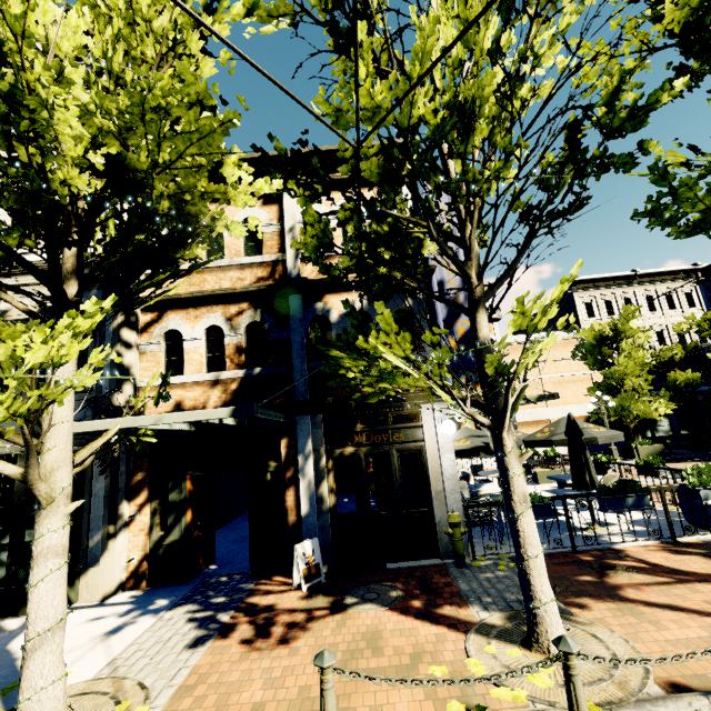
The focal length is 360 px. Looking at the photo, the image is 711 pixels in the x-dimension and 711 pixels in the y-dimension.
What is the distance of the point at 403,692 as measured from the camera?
3.71 m

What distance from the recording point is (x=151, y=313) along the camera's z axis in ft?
28.0

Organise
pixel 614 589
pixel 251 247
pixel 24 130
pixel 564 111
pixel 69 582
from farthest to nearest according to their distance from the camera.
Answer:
pixel 251 247, pixel 69 582, pixel 614 589, pixel 564 111, pixel 24 130

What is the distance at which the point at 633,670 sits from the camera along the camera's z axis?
3656 millimetres

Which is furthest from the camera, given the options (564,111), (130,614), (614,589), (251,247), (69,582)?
(251,247)

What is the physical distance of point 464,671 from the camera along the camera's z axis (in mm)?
3945

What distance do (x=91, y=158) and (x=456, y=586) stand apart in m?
7.70

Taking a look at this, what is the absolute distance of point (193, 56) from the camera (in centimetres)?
467

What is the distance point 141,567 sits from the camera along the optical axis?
734 centimetres

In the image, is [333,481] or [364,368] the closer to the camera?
[364,368]

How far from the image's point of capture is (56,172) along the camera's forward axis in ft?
11.6

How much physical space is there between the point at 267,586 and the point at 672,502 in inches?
408

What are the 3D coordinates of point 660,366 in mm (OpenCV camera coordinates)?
(18068, 625, 21062)

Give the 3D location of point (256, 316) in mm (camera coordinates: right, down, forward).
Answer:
(-2358, -935, 8430)

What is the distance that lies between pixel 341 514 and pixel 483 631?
144 inches

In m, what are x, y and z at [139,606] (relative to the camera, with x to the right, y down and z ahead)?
(-3.92, 4.55, 6.46)

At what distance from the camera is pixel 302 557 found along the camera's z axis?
21.7 feet

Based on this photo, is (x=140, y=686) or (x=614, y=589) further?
(x=614, y=589)

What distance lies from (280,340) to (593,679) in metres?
7.27

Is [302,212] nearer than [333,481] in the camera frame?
Yes

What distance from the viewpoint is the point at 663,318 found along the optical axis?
94.3 ft

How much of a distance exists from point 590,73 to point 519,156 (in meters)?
4.44

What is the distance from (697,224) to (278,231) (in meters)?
7.98
